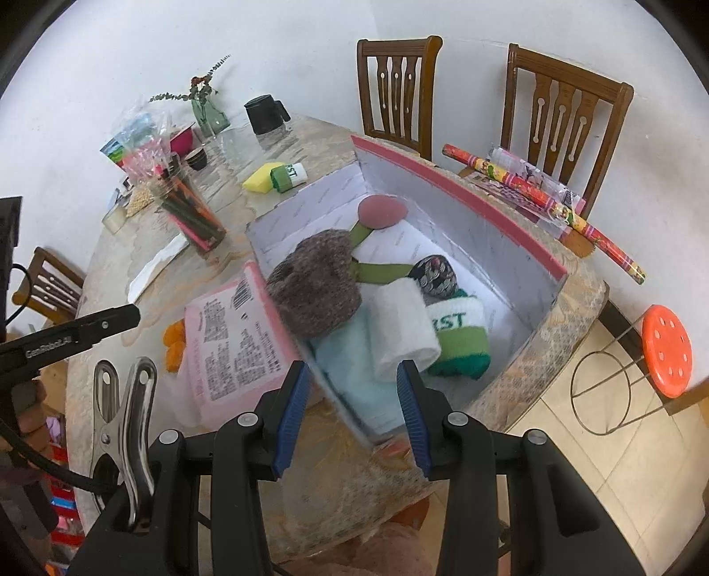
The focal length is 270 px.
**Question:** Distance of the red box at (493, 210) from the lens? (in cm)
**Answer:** 16.5 centimeters.

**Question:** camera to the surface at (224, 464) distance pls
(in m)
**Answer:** 0.054 meters.

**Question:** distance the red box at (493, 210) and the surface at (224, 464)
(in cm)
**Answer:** 19.9 centimeters.

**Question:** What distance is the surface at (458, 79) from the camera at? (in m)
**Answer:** 0.784 meters.

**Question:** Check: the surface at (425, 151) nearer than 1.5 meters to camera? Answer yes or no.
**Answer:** Yes.

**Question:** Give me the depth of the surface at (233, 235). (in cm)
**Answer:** 37.8 centimeters.

